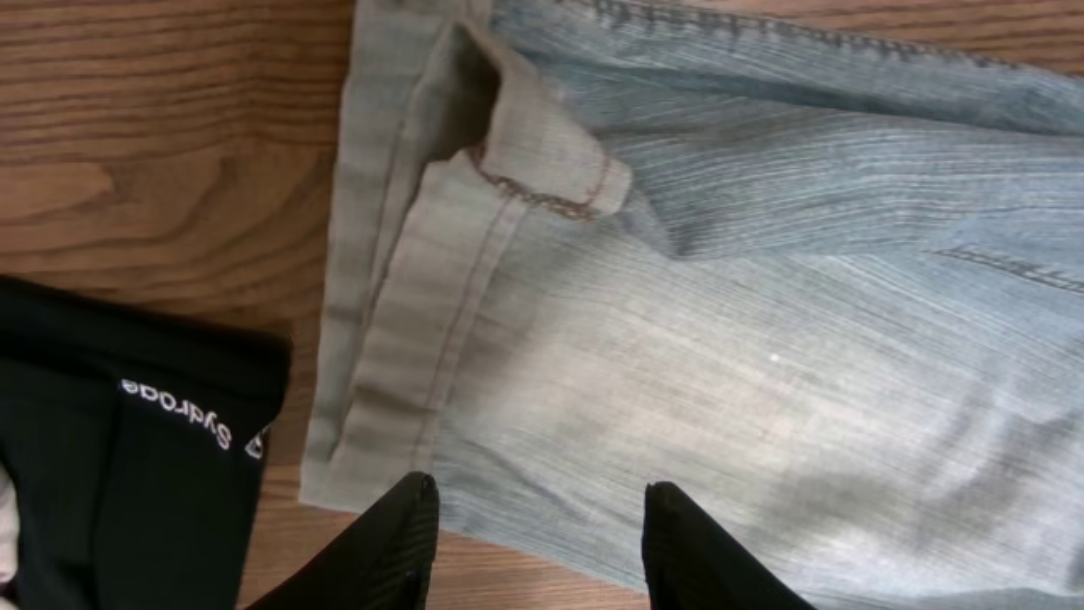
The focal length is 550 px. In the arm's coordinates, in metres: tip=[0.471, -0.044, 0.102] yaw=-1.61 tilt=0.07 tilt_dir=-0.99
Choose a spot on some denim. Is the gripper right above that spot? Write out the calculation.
Denim: pixel (720, 287)
Spot straight below the gripper: (524, 279)
Offset right in the image ~ 0.070 m
Offset up in the image ~ -0.003 m
Image right, in the arm's axes = (cos(yaw), sin(yaw)) = (cos(-1.61), sin(-1.61)) = (-0.039, -0.999)
Image up, in the arm's axes = (-sin(yaw), cos(yaw)) = (0.999, -0.039)
Move = offset right * image right + offset up * image up = 0.070 * (-0.039, -0.999) + (-0.003) * (0.999, -0.039) = (-0.006, -0.070) m
Goal = tip + move = (0.471, -0.044) + (-0.006, -0.070) = (0.465, -0.114) m
Distance to move = sqrt((-0.006)**2 + (-0.070)**2) = 0.070 m
Lined up (within 0.02 m)? 0.070 >= 0.02, so no
